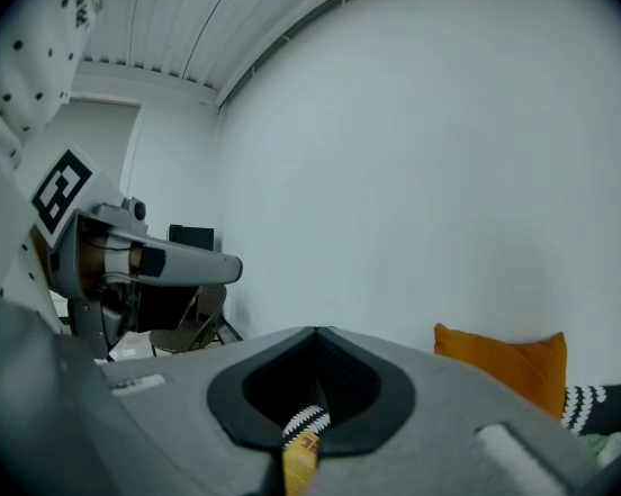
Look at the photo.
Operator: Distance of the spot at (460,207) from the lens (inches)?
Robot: Around 13.9 inches.
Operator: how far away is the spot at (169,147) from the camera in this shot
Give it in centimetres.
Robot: The depth is 143.7 centimetres.
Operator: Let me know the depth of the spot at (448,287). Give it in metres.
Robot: Roughly 0.382 metres from the viewpoint.
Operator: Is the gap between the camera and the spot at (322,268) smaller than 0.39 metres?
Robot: No.
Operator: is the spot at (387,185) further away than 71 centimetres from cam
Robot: No.
